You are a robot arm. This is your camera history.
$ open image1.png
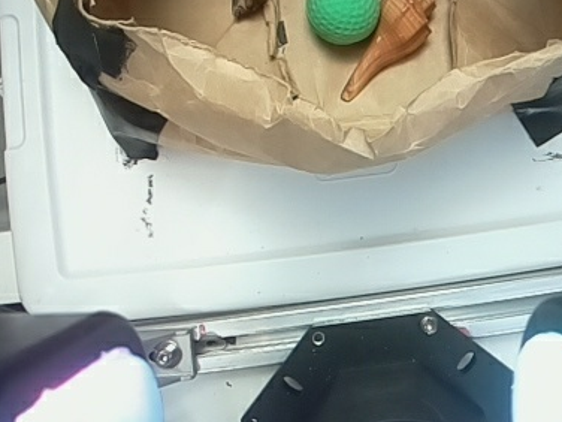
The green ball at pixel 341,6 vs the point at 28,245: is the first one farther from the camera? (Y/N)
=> N
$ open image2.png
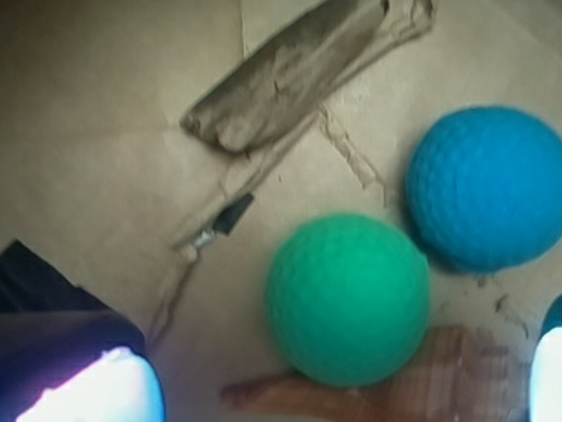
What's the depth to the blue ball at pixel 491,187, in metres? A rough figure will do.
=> Measured from the camera, the blue ball at pixel 491,187 is 0.10 m away.
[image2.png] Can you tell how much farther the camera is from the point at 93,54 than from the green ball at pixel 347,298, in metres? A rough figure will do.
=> From the camera, the point at 93,54 is more distant than the green ball at pixel 347,298 by 0.03 m.
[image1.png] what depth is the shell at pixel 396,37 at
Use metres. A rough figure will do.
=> The shell at pixel 396,37 sits 0.26 m from the camera.
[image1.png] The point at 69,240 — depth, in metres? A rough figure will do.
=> The camera sees the point at 69,240 at a depth of 0.29 m.
